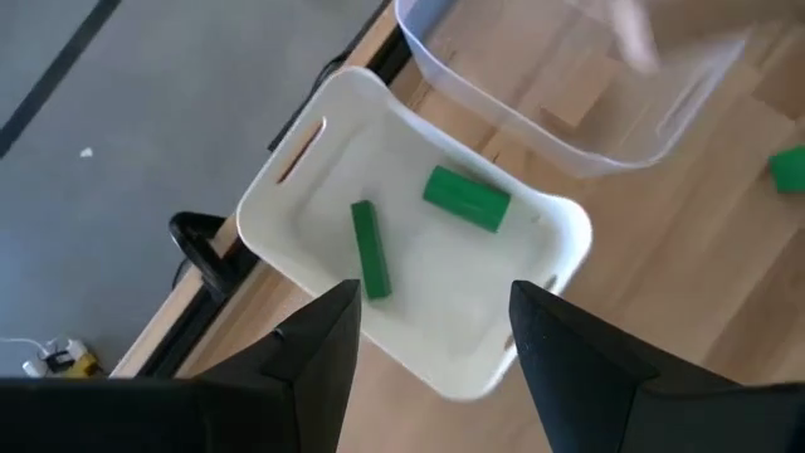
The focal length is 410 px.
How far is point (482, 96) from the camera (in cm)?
28.7
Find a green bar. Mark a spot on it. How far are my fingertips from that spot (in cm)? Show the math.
Where the fingertips would meet: at (442, 301), depth ≈ 11.0 cm
Green bar: at (365, 218), depth ≈ 30.9 cm
Ahead = object depth - fingertip depth = 30.9 - 11.0 = 19.9 cm
Right of the fingertips ≈ -4.0 cm
Down from the fingertips ≈ -2.8 cm
Distance = √(ahead² + right² + down²) = √(19.9² + (-4.0)² + (-2.8)²) = 20.5 cm
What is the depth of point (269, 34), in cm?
131.4
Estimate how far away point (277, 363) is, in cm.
6.3
